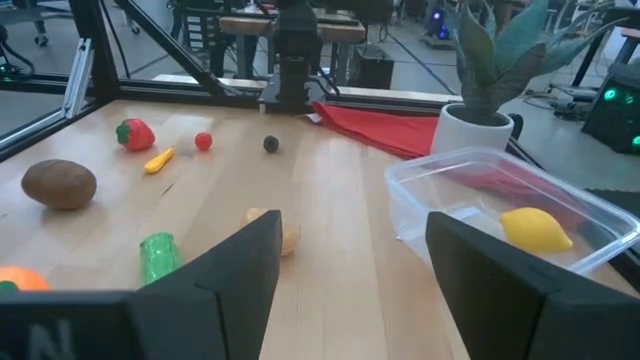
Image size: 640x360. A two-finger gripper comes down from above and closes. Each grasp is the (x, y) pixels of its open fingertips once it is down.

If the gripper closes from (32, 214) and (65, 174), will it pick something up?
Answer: Yes

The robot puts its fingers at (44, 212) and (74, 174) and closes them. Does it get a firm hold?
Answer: Yes

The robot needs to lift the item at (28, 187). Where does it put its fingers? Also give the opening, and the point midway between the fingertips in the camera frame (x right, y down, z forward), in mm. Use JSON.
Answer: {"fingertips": [[13, 197], [102, 193]], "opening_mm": 84, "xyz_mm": [-273, 20, 336]}

